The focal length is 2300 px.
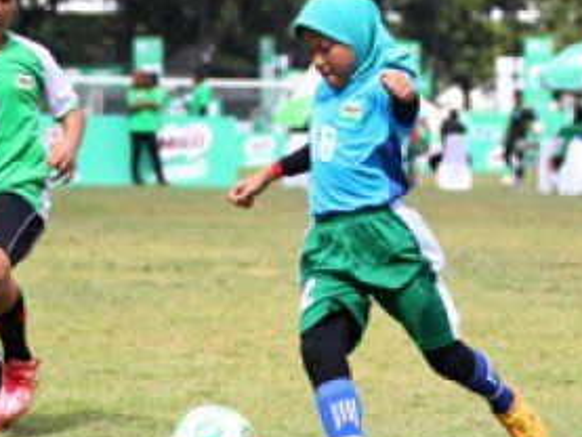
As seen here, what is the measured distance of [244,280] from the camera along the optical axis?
61.0 feet

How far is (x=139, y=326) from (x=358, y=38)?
649cm

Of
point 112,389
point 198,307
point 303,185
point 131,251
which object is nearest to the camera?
point 112,389

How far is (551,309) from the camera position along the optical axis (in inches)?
634

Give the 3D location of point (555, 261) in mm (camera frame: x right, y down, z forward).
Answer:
(2502, 407, 21677)

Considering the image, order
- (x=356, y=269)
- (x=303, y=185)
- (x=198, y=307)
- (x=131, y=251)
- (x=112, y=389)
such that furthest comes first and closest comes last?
(x=303, y=185) → (x=131, y=251) → (x=198, y=307) → (x=112, y=389) → (x=356, y=269)

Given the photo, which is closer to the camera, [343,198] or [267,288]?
[343,198]

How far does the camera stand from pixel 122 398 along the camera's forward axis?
1071 cm

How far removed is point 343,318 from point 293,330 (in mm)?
6200

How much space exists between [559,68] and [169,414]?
127 feet

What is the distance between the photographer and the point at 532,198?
39515 millimetres

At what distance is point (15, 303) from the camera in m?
9.50

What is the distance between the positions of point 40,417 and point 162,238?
46.5ft

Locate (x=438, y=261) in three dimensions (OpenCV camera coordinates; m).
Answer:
(0.53, 0.15, 8.25)

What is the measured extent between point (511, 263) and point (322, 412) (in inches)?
527

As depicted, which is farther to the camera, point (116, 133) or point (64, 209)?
point (116, 133)

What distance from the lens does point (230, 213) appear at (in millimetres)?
30586

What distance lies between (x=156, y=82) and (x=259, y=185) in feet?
102

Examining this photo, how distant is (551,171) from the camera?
44.2 metres

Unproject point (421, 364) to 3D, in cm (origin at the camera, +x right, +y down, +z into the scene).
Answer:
(71, 80, 1253)

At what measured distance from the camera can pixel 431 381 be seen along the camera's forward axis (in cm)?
1164

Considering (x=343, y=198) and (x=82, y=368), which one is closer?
(x=343, y=198)

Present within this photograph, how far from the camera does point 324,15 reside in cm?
802
